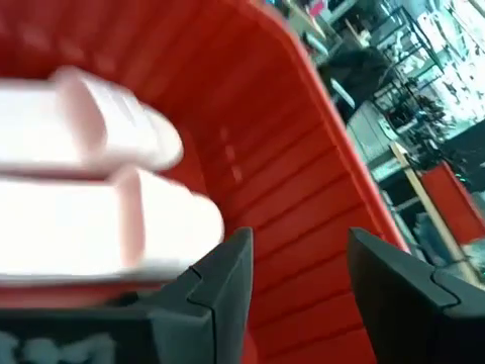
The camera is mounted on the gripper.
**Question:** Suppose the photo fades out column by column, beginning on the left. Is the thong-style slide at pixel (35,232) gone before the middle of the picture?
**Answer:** yes

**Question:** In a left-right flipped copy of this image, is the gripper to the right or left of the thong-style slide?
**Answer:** left

